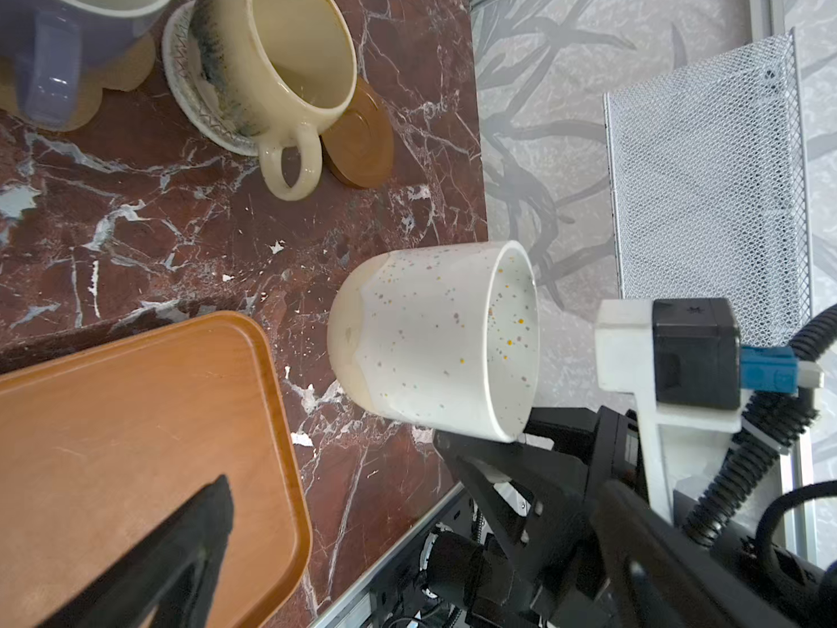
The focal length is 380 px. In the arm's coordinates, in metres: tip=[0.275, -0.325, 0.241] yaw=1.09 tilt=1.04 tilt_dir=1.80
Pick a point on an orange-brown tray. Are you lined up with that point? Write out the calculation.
Orange-brown tray: pixel (30, 470)
Where the gripper would land if lowered straight down: (107, 410)
Error right in the image ≈ -0.031 m
Error up in the image ≈ -0.024 m
Image right, in the arm's axes = (cos(yaw), sin(yaw)) = (cos(1.09), sin(1.09)) = (0.462, 0.887)
Image up, in the arm's axes = (-sin(yaw), cos(yaw)) = (-0.887, 0.462)
Move = error right * image right + error up * image up = -0.031 * (0.462, 0.887) + (-0.024) * (-0.887, 0.462) = (0.007, -0.039) m
Target = tip + move = (0.275, -0.325) + (0.007, -0.039) = (0.282, -0.364) m
Length of the move = sqrt(0.007^2 + (-0.039)^2) = 0.040 m
Lined up (within 0.02 m)? 0.040 >= 0.02, so no
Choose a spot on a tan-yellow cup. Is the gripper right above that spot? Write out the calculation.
Tan-yellow cup: pixel (303, 52)
Where the gripper would land if lowered straight down: (107, 410)
Error right in the image ≈ 0.086 m
Error up in the image ≈ 0.243 m
Image right, in the arm's axes = (cos(yaw), sin(yaw)) = (cos(1.09), sin(1.09)) = (0.462, 0.887)
Image up, in the arm's axes = (-sin(yaw), cos(yaw)) = (-0.887, 0.462)
Move = error right * image right + error up * image up = 0.086 * (0.462, 0.887) + 0.243 * (-0.887, 0.462) = (-0.176, 0.189) m
Target = tip + move = (0.275, -0.325) + (-0.176, 0.189) = (0.099, -0.136) m
Length of the move = sqrt((-0.176)^2 + 0.189^2) = 0.258 m
Lined up (within 0.02 m)? 0.258 >= 0.02, so no
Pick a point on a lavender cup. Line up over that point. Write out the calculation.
Lavender cup: pixel (60, 7)
Where the gripper would land if lowered straight down: (107, 410)
Error right in the image ≈ -0.053 m
Error up in the image ≈ 0.164 m
Image right, in the arm's axes = (cos(yaw), sin(yaw)) = (cos(1.09), sin(1.09)) = (0.462, 0.887)
Image up, in the arm's axes = (-sin(yaw), cos(yaw)) = (-0.887, 0.462)
Move = error right * image right + error up * image up = -0.053 * (0.462, 0.887) + 0.164 * (-0.887, 0.462) = (-0.170, 0.029) m
Target = tip + move = (0.275, -0.325) + (-0.170, 0.029) = (0.105, -0.296) m
Length of the move = sqrt((-0.170)^2 + 0.029^2) = 0.172 m
Lined up to begin with (within 0.02 m)? 0.172 >= 0.02, so no
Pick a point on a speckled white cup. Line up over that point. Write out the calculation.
Speckled white cup: pixel (435, 314)
Where the gripper would land if lowered straight down: (107, 410)
Error right in the image ≈ 0.058 m
Error up in the image ≈ 0.049 m
Image right, in the arm's axes = (cos(yaw), sin(yaw)) = (cos(1.09), sin(1.09)) = (0.462, 0.887)
Image up, in the arm's axes = (-sin(yaw), cos(yaw)) = (-0.887, 0.462)
Move = error right * image right + error up * image up = 0.058 * (0.462, 0.887) + 0.049 * (-0.887, 0.462) = (-0.017, 0.074) m
Target = tip + move = (0.275, -0.325) + (-0.017, 0.074) = (0.258, -0.251) m
Length of the move = sqrt((-0.017)^2 + 0.074^2) = 0.076 m
Lined up to begin with (within 0.02 m)? 0.076 >= 0.02, so no
